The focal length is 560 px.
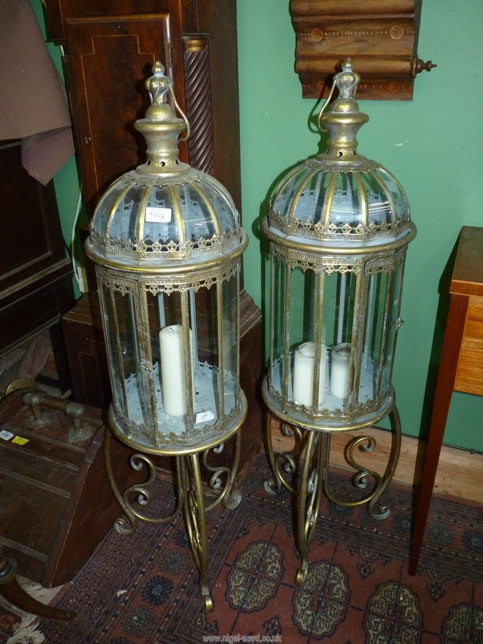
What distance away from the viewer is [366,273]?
3.90 feet

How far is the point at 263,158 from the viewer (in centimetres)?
162

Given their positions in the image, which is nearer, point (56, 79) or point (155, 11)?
point (155, 11)

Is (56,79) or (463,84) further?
(56,79)

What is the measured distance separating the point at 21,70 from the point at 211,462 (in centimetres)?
126

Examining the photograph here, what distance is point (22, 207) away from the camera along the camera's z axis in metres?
1.79

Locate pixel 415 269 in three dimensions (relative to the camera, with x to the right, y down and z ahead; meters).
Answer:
(0.48, -0.15, 1.57)

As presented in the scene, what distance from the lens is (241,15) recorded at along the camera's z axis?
1.48 metres

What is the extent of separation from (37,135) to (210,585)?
1386mm

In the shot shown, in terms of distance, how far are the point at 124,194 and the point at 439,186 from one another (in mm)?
813

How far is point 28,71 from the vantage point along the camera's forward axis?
157 cm

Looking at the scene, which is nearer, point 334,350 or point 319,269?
point 319,269

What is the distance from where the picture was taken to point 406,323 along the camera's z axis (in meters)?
1.64

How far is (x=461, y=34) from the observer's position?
1294 millimetres

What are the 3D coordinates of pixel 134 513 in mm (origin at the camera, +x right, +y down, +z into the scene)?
(-299, 534, 1576)

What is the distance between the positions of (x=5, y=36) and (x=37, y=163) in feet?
1.15

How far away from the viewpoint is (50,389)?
229cm

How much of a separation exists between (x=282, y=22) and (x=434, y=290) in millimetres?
816

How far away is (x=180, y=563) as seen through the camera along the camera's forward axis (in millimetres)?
1612

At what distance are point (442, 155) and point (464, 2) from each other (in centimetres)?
34

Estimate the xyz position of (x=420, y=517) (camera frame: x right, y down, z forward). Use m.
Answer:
(0.46, 0.51, 1.46)

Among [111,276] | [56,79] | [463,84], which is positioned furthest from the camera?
[56,79]

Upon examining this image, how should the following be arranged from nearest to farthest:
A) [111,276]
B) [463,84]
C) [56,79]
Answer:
[111,276] → [463,84] → [56,79]
